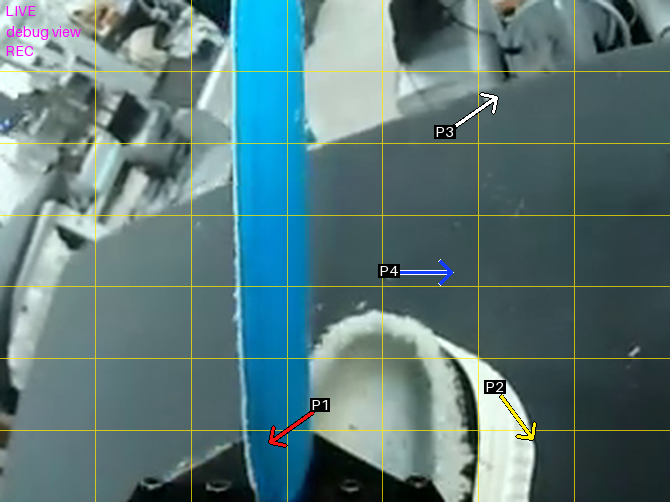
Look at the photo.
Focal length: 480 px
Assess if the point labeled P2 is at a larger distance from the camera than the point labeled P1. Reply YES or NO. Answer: YES
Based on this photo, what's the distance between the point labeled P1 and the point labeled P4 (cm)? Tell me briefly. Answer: My estimate is 12.9cm.
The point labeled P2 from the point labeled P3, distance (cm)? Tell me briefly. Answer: My estimate is 15.5cm.
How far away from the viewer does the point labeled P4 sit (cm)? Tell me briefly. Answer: Roughly 19.1cm.
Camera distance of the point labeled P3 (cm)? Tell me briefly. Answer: It's roughly 21.4cm from the lens.
